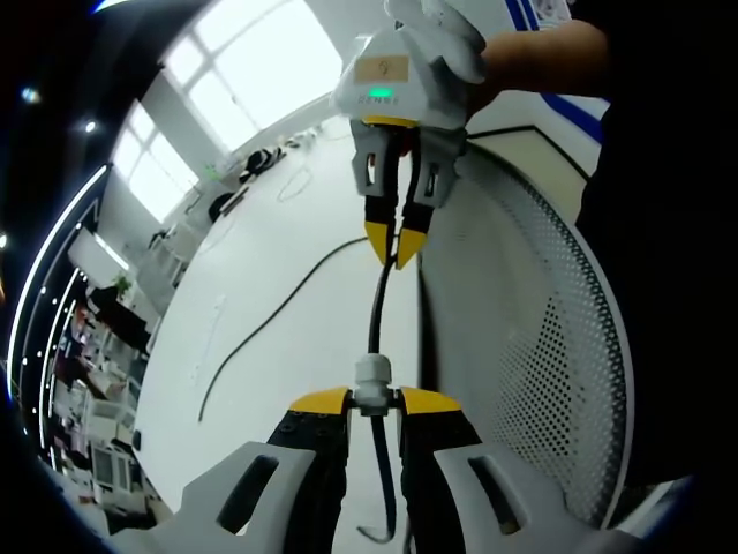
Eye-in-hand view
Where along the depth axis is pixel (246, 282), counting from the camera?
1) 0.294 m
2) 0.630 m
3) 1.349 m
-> 2
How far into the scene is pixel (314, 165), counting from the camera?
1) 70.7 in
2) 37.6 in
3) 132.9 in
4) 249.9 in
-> 2
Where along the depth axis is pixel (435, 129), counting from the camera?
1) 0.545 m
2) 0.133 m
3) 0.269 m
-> 2
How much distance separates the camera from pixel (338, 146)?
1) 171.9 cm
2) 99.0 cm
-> 2
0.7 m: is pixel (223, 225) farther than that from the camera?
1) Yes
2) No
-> 1
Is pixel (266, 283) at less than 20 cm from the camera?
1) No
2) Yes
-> 1
